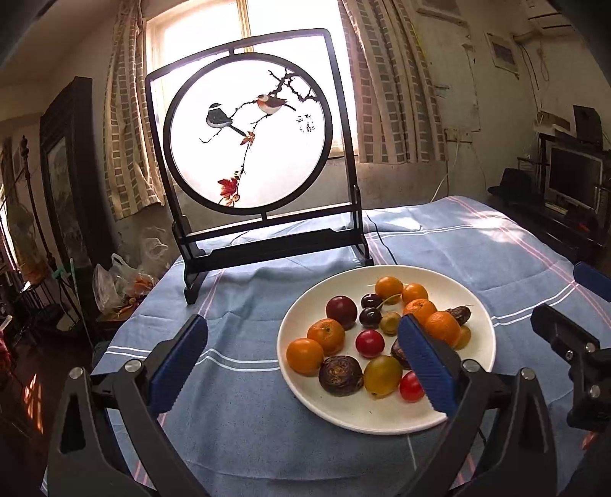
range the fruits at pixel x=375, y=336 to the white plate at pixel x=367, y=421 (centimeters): 9.1
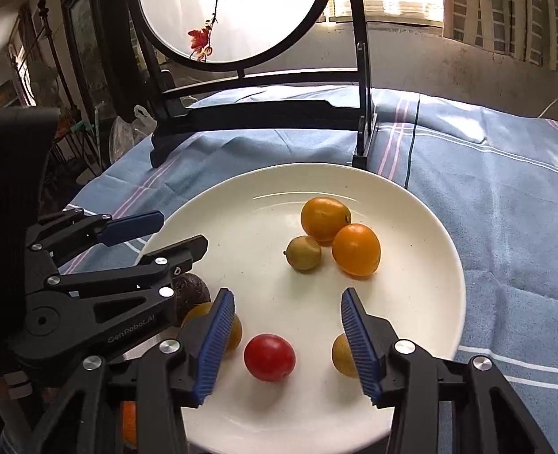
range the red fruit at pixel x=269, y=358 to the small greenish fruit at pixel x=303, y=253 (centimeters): 8.4
